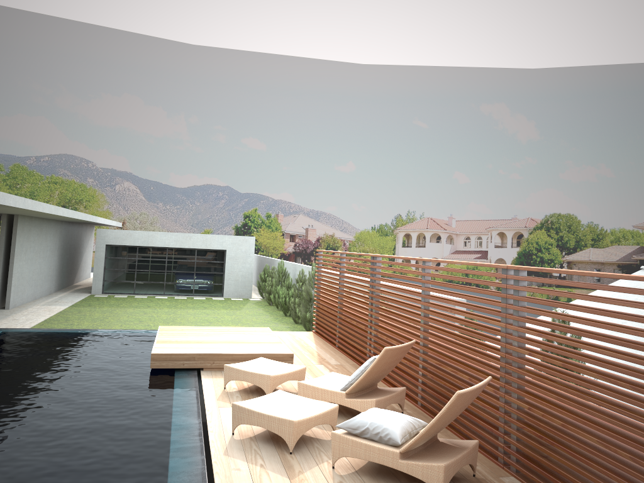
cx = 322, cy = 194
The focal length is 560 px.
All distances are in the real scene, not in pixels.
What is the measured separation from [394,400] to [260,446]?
1.68m

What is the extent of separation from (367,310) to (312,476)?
4129 mm

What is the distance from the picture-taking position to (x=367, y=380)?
234 inches

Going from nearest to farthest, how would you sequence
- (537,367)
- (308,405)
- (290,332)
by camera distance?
(537,367)
(308,405)
(290,332)

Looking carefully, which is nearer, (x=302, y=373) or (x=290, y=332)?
(x=302, y=373)

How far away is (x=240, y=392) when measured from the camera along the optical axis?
6773mm

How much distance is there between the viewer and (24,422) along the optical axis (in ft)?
17.6

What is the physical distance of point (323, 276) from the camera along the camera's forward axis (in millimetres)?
11208

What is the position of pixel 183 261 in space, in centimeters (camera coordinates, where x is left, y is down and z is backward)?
(613, 298, -2468)

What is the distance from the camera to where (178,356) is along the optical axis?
773 cm

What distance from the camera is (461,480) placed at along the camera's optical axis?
4493 mm

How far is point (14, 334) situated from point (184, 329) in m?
3.02

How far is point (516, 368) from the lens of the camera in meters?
4.69

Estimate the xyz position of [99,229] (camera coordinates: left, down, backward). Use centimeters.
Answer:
(955, 150, -2380)

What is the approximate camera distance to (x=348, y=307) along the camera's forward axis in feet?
31.2

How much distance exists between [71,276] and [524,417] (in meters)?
26.3

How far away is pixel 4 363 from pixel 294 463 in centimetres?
514

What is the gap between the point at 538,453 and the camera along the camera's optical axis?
4382 mm

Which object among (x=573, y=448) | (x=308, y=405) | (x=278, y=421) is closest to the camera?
(x=573, y=448)

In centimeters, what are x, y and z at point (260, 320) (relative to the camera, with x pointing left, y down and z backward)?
(198, 402, -1777)

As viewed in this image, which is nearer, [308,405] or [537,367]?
[537,367]

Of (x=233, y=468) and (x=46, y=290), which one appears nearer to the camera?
(x=233, y=468)

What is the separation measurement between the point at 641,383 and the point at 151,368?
610cm
